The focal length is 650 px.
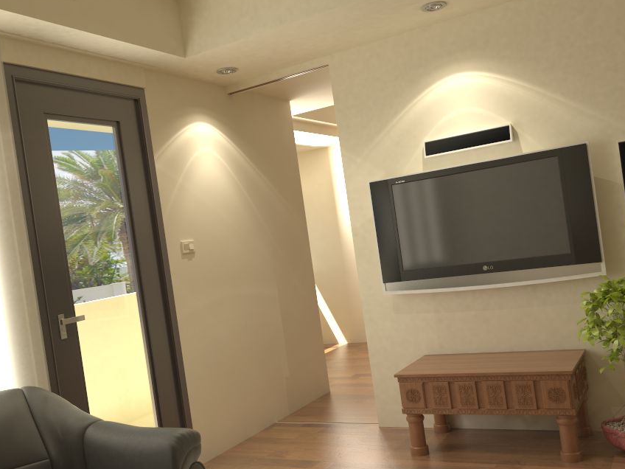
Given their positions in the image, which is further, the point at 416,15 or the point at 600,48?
the point at 416,15

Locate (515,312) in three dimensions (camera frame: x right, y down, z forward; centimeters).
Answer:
(126, 48, 401)

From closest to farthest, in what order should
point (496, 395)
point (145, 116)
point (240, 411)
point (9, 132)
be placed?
point (9, 132) → point (496, 395) → point (145, 116) → point (240, 411)

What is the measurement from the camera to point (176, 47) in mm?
4105

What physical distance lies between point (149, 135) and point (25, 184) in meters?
1.02

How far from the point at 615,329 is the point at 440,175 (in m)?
1.38

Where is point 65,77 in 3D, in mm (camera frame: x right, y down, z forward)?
(-1385, -881, 3708)

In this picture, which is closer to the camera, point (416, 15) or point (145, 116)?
point (416, 15)

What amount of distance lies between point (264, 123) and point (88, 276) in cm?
222

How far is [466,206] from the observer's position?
4.01 metres

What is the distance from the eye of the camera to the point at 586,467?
10.9 ft

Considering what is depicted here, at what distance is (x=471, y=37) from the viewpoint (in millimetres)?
4050

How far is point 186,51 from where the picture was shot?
4160mm

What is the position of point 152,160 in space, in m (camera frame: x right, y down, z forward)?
(-1.02, -0.47, 4.23)

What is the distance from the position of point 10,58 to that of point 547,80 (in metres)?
2.96

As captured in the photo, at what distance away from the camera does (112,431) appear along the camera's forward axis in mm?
2845

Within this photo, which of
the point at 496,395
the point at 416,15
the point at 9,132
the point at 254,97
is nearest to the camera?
the point at 9,132

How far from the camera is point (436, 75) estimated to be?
417 cm

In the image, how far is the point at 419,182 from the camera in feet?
13.6

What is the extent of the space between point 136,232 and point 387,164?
1.68 m

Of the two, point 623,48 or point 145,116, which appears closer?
point 623,48

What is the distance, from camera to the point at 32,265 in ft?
11.0

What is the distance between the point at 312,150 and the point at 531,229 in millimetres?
4821
